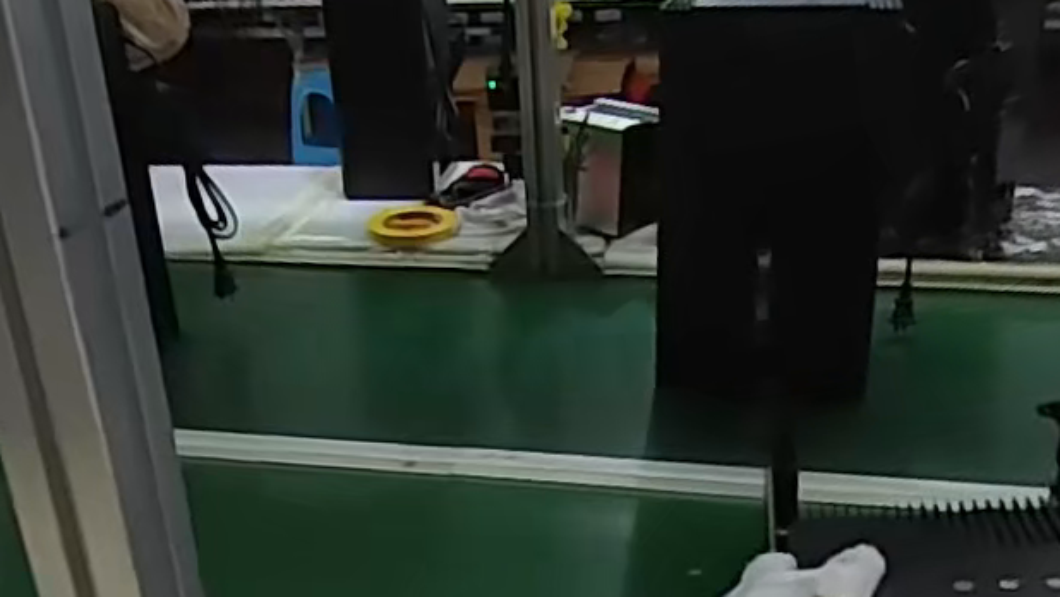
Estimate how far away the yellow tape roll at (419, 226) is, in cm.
137.8
